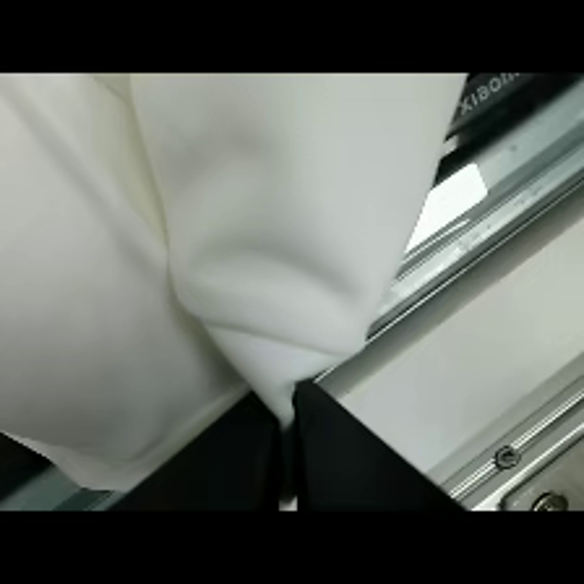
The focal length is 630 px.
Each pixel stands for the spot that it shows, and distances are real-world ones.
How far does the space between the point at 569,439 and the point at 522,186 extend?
0.11 m

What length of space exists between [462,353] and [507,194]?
0.203 ft

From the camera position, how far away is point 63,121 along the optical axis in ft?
0.52

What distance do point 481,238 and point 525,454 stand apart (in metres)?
0.09

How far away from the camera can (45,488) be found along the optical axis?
0.21 meters

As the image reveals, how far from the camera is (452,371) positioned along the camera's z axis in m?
0.24

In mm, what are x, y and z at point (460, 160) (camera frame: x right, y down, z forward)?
(64, -49, 215)

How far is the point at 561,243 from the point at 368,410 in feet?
0.32

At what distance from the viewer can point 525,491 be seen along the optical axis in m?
0.25

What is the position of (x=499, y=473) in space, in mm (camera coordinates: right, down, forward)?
(93, 70, 256)

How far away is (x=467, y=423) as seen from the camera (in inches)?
10.08

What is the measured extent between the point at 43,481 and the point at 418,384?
13.8 cm

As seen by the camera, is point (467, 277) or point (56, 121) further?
point (467, 277)

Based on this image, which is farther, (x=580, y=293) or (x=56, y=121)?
(x=580, y=293)

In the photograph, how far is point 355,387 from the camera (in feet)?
0.75

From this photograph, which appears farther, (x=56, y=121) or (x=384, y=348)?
(x=384, y=348)

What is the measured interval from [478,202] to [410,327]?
5.1cm

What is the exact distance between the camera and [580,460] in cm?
25.5

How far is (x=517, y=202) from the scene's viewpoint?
22.9 centimetres

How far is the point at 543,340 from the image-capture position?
0.25 m

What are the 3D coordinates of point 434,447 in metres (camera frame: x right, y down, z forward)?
(0.066, 0.059, 0.254)
